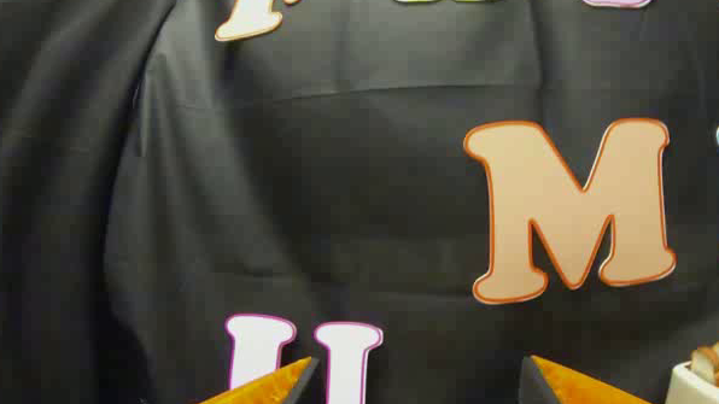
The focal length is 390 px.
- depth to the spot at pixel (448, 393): 57.0 centimetres
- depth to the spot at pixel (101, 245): 73.5 centimetres
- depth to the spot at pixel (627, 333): 49.7 centimetres
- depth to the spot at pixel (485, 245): 56.8 centimetres
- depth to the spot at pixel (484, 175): 57.1 centimetres
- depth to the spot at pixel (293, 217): 65.3 centimetres
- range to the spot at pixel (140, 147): 74.8 centimetres
